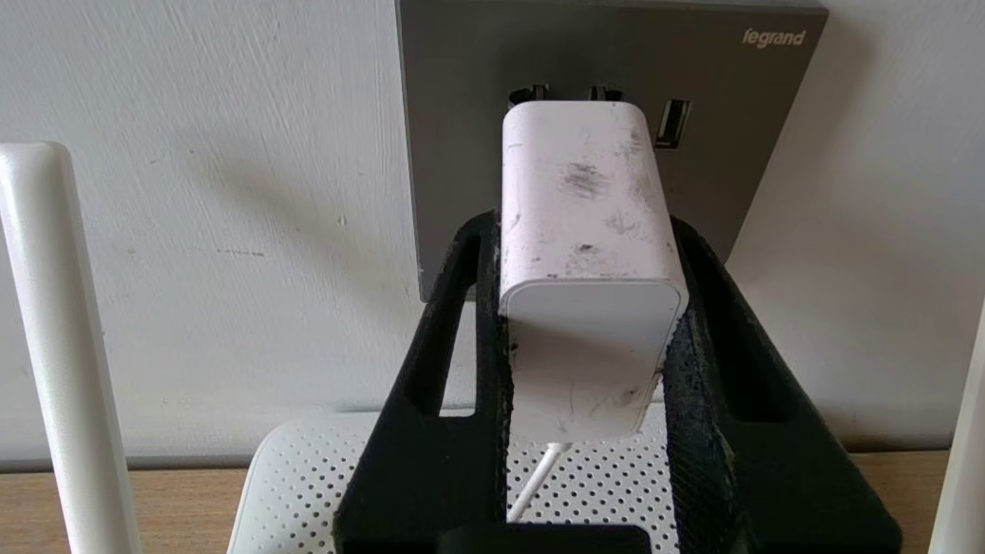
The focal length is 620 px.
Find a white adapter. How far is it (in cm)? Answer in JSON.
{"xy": [593, 292], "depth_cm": 9.7}
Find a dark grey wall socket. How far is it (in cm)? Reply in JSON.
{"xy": [694, 54], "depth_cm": 12.9}
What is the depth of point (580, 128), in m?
0.116
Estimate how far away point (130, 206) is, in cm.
16.0
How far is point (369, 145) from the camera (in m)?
0.151
